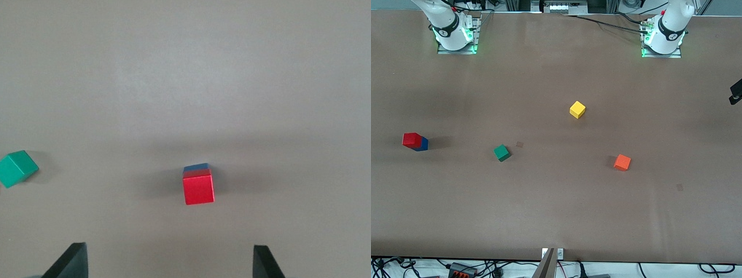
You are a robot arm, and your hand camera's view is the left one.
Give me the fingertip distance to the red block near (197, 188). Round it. 31 centimeters
